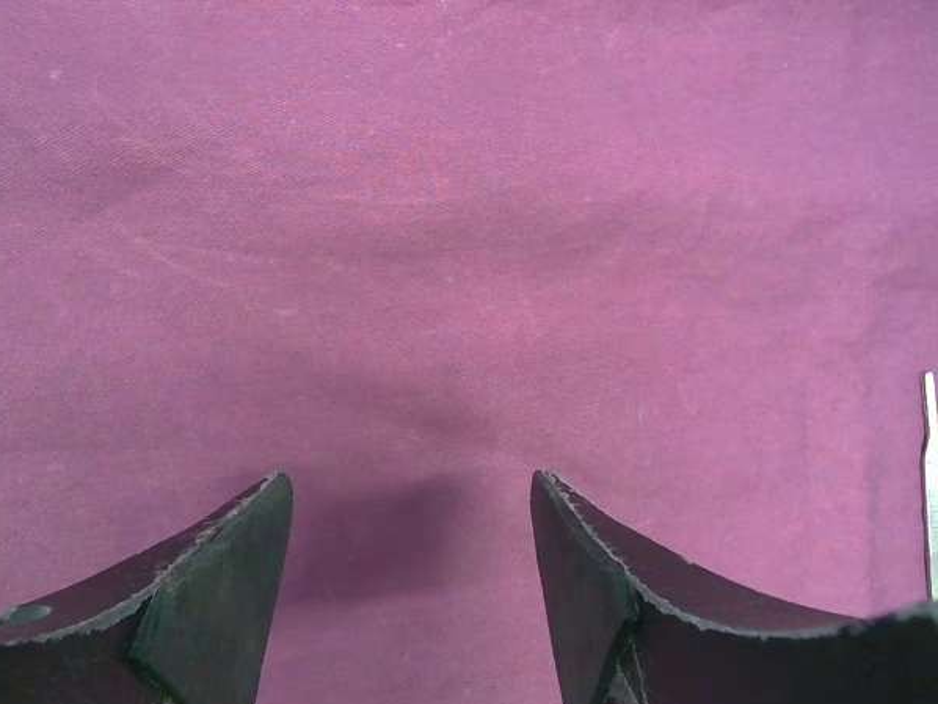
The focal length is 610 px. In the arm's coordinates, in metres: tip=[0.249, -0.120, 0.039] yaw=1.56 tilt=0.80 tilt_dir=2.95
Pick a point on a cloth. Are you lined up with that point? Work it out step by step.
Cloth: at (407, 257)
Where the gripper would land if lowered straight down: (398, 461)
Offset right in the picture ≈ 0.002 m
Offset up in the picture ≈ 0.058 m
Picture right, in the arm's axes = (cos(yaw), sin(yaw)) = (cos(1.56), sin(1.56)) = (0.011, 1.000)
Picture up, in the arm's axes = (-sin(yaw), cos(yaw)) = (-1.000, 0.011)
Move = offset right × picture right + offset up × picture up = 0.002 × (0.011, 1.000) + 0.058 × (-1.000, 0.011) = (-0.058, 0.003) m
New position = tip + move = (0.249, -0.120) + (-0.058, 0.003) = (0.191, -0.117) m
Length of the move = √((-0.058)² + 0.003²) = 0.058 m
Lined up (within 0.02 m)? 0.058 ≥ 0.02, so no
